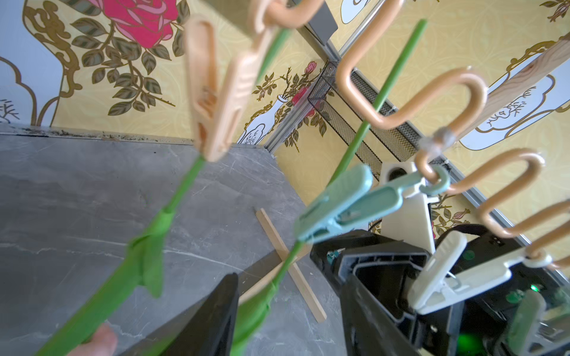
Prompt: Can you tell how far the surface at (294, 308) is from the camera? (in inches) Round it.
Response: Around 16 in.

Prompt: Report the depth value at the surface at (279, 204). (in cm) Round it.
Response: Around 62 cm.

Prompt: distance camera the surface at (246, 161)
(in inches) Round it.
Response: Around 26 in.

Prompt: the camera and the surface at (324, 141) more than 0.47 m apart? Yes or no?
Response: Yes.

